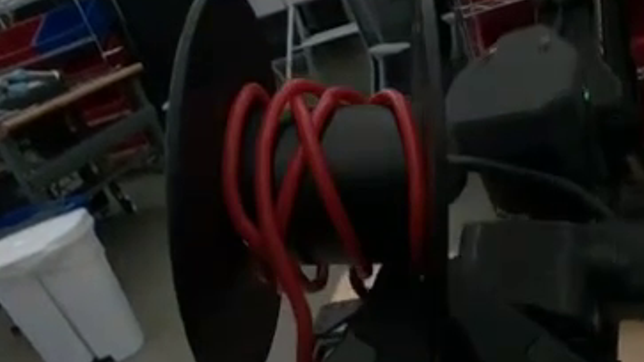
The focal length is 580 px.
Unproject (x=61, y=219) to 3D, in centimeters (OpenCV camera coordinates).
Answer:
(-107.1, 16.0, 250.3)

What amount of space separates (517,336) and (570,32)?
31.5 cm

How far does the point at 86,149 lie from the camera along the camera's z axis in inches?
143.95

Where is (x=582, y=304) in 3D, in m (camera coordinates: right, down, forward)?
(0.089, 0.042, 0.186)

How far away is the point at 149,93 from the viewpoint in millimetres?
3956

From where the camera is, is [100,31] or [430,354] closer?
[430,354]

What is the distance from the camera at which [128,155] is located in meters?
4.177

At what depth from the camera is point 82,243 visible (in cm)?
238.5

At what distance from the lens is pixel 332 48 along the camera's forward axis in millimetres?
5190

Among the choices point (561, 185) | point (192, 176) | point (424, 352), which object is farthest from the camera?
point (561, 185)

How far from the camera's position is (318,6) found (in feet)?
16.720

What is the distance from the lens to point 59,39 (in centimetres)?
474.9

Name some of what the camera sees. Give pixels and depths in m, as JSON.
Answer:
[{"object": "spool", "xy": [302, 213], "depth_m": 0.113}]

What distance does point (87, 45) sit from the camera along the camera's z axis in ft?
15.222

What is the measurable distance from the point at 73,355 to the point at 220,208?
268.6cm

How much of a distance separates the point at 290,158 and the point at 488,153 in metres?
0.145

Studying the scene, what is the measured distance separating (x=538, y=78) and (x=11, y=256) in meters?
2.455

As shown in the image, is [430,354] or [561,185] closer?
[430,354]
